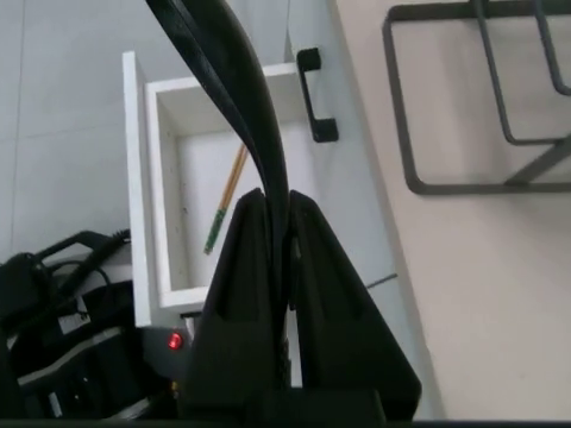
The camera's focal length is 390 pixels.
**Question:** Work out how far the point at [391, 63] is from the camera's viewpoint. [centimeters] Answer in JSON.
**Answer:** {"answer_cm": 22.9}

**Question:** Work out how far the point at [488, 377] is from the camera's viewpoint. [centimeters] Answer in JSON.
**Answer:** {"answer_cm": 18.8}

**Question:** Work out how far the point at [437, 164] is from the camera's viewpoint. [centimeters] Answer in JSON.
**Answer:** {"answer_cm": 21.3}

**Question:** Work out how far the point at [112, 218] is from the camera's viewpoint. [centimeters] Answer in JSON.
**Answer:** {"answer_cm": 100.6}

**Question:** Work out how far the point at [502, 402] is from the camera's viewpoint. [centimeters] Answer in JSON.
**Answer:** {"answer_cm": 18.5}

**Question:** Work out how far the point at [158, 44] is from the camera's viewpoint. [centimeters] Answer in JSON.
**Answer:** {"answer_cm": 110.9}

